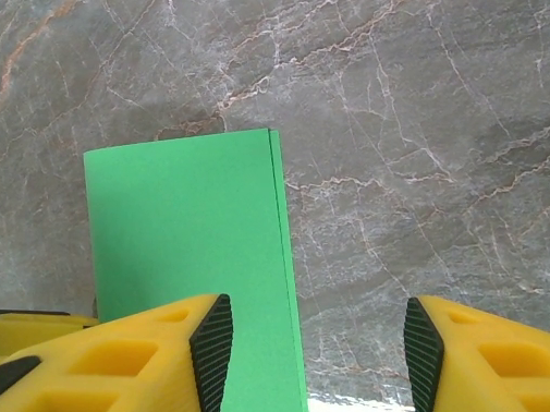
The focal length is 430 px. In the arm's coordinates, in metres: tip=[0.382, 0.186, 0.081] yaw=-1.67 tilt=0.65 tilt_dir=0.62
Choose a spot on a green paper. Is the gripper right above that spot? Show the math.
Green paper: at (190, 221)
Going straight down, the gripper lands at: (398, 255)
Offset right in the image ≈ -0.079 m
Offset up in the image ≈ 0.010 m
Image right, in the arm's axes = (cos(yaw), sin(yaw)) = (cos(-1.67), sin(-1.67)) = (-0.099, -0.995)
Image up, in the arm's axes = (-sin(yaw), cos(yaw)) = (0.995, -0.099)
Move = offset right * image right + offset up * image up = -0.079 * (-0.099, -0.995) + 0.010 * (0.995, -0.099) = (0.018, 0.078) m
New position = tip + move = (0.382, 0.186) + (0.018, 0.078) = (0.400, 0.264) m
Distance to move = sqrt(0.018^2 + 0.078^2) = 0.080 m
Lined up (within 0.02 m)? 0.080 >= 0.02, so no
